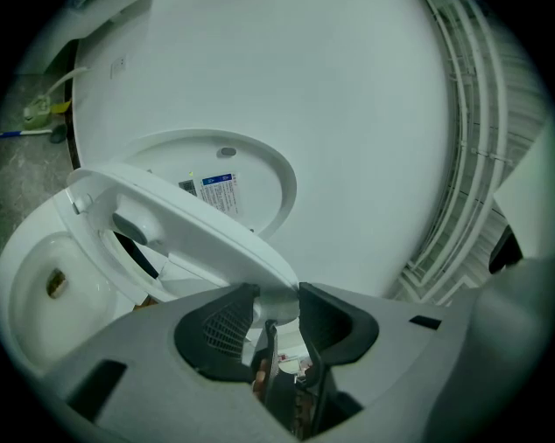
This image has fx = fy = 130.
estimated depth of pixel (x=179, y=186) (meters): 0.293
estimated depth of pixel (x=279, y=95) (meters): 0.281
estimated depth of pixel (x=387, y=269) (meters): 1.104
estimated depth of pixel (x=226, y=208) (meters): 0.380
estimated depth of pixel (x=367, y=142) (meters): 0.414
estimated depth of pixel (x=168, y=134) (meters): 0.208
